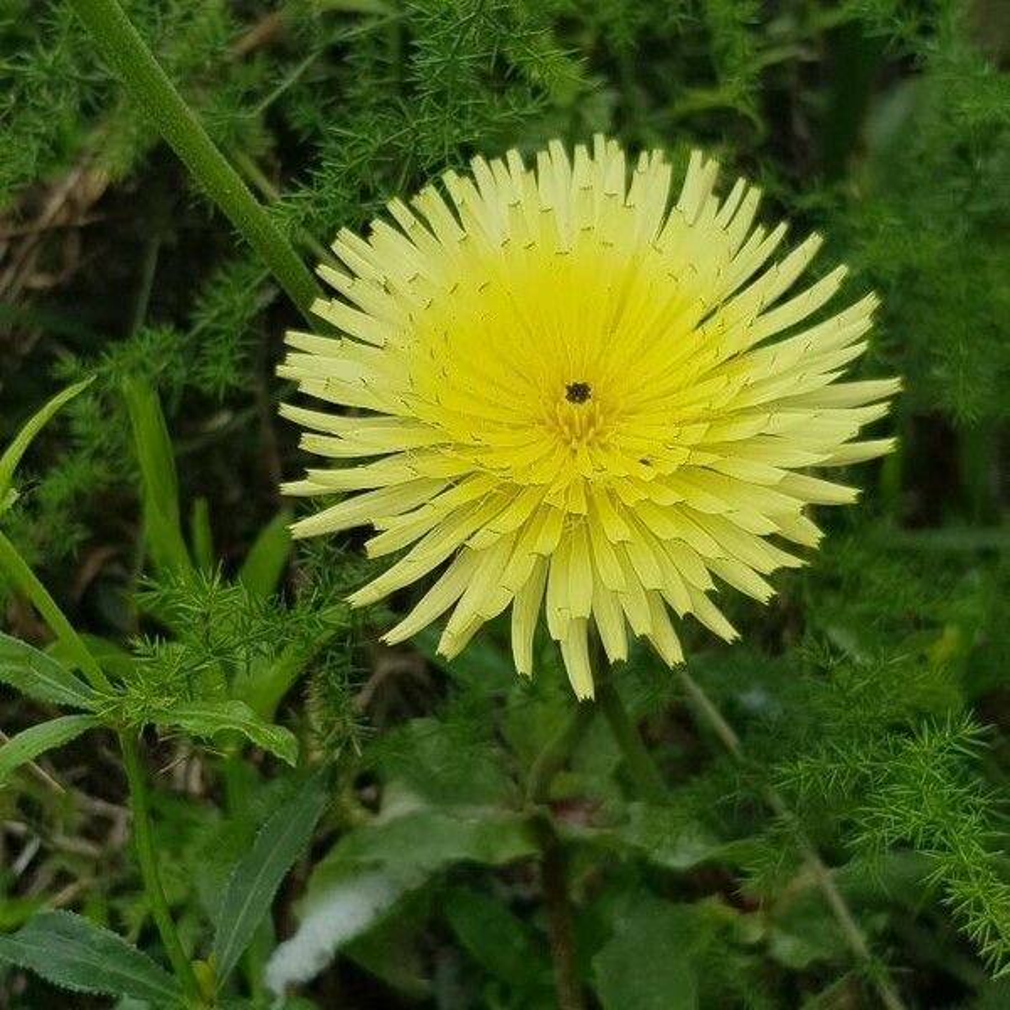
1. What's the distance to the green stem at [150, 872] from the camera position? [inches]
7.6 inches.
